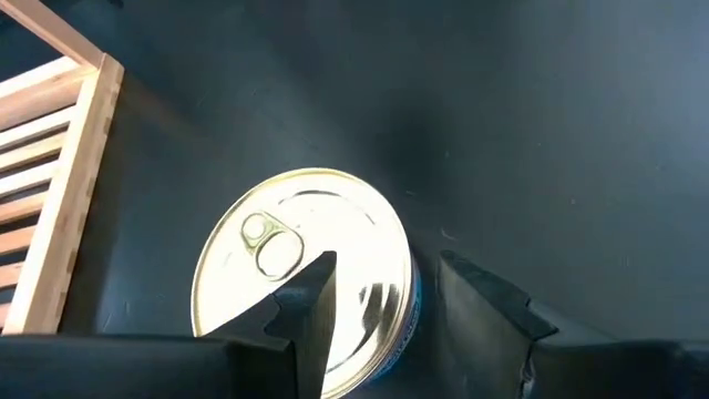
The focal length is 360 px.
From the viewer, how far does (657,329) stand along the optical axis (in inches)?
4.80

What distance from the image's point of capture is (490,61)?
0.608 feet

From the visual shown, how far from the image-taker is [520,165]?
0.523 ft

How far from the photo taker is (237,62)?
254 mm

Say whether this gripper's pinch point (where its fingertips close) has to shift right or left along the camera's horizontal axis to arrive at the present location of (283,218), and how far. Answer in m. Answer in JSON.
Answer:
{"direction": "left", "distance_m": 0.038}

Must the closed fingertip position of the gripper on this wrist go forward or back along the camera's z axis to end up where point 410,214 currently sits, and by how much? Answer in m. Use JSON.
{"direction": "forward", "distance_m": 0.058}

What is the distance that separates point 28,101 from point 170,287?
246mm

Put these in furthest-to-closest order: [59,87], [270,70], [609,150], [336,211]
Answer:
1. [59,87]
2. [270,70]
3. [609,150]
4. [336,211]

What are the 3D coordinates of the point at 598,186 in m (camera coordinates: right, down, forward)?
(0.099, -0.007, 0.145)

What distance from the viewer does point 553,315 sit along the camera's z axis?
6.4 cm

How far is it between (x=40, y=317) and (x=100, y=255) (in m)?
0.043

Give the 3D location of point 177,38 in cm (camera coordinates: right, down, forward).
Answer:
(-14.8, -13.6, 29.3)

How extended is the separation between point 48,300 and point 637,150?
12.39 inches

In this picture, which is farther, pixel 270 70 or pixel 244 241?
pixel 270 70

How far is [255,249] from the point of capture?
0.446 feet

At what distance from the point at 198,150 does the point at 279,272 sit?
0.140 metres

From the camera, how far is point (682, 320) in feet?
0.397

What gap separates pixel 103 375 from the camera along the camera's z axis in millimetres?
39

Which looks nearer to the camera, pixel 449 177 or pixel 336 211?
pixel 336 211

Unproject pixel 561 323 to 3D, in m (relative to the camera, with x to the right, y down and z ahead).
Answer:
(0.035, 0.021, 0.061)

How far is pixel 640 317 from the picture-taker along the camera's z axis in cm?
12.5

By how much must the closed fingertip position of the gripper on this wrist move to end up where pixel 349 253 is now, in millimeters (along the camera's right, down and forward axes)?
(-13, -2, 10)

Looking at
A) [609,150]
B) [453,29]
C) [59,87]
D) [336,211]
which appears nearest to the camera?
[336,211]

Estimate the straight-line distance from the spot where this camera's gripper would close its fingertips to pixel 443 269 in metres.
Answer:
0.016

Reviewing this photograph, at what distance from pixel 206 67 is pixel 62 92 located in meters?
0.139

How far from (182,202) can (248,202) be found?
3.89 inches

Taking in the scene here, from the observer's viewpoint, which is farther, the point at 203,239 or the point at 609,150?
the point at 203,239
